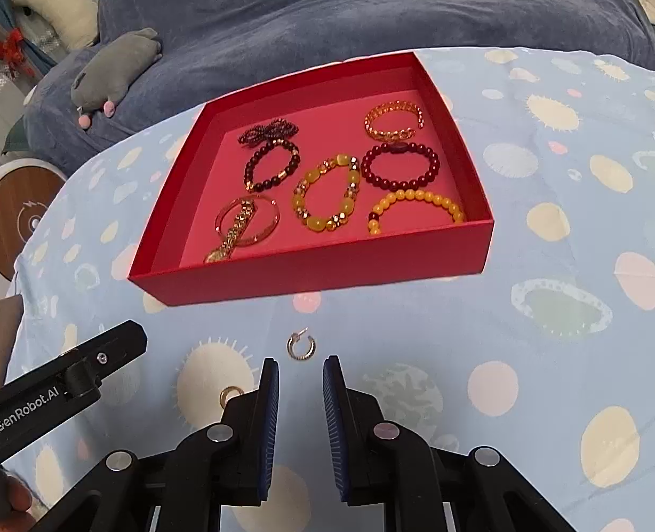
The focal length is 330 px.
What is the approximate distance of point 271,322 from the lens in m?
0.214

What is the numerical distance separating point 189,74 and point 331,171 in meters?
0.805

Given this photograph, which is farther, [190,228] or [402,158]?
[190,228]

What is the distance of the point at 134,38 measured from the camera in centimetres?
89.8

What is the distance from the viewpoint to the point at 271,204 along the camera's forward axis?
0.905 feet

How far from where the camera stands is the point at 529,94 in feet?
0.908

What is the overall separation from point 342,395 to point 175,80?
1028 mm

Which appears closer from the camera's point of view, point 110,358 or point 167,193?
point 110,358

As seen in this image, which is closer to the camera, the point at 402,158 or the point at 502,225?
the point at 502,225

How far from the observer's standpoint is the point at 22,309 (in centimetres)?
32.8

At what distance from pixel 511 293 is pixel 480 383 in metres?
0.058

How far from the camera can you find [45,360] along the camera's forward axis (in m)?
0.258

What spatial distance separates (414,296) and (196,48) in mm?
1156

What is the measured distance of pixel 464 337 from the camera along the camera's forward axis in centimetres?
17.4

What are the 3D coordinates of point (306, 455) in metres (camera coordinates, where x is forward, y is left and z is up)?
(0.161, 0.010, -0.104)

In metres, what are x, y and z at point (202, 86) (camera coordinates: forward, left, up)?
(0.792, 0.340, 0.518)

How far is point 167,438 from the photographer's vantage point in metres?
0.184

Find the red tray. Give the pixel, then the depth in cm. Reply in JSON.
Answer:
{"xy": [313, 271], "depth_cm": 19.5}

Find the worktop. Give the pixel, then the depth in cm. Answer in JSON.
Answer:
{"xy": [564, 228], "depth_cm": 19.0}
